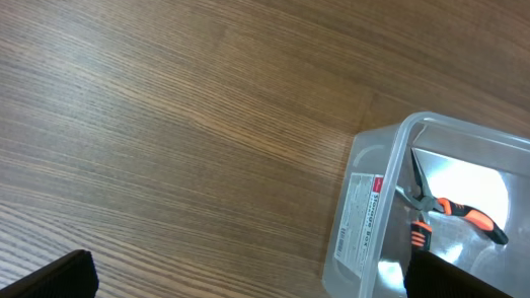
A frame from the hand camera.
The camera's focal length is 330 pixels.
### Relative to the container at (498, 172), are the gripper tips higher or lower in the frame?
The gripper tips are lower in the frame.

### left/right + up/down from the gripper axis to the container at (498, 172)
In the gripper's frame, pointing the fingers straight at the container at (498, 172) calls for a shift of 27.3 centimeters to the right and 11.1 centimeters down.

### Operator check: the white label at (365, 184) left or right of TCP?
right

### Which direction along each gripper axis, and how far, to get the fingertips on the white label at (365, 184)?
Move 9.4 centimeters to the right, 7.5 centimeters down and 16.4 centimeters forward.

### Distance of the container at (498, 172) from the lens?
Looks like 36.4 centimeters.

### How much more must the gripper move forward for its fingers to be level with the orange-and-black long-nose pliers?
The orange-and-black long-nose pliers are 20.6 centimeters ahead.

